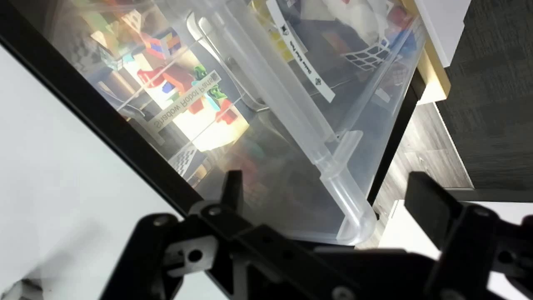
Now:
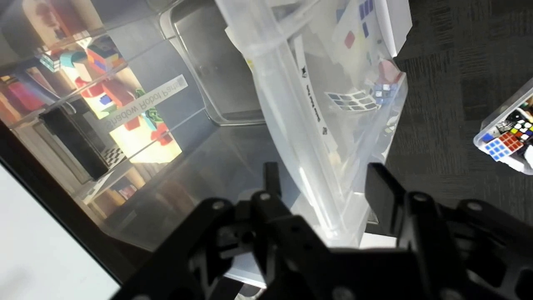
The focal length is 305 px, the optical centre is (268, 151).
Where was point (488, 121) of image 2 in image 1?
out of view
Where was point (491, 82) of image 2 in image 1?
out of view
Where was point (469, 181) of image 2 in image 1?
out of view
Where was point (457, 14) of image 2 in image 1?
out of view
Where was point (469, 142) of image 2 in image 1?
out of view
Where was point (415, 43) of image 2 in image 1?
out of view
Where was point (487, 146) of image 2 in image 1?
out of view
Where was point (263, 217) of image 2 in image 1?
on the gripper
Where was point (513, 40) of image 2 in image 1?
out of view
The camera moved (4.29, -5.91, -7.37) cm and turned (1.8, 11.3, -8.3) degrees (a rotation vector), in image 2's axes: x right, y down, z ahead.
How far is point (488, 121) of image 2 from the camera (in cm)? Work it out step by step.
In image 1: out of view, so can't triangulate
Depth ≈ 122.8 cm
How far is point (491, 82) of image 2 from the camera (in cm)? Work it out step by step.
In image 1: out of view, so can't triangulate
Depth ≈ 120.5 cm
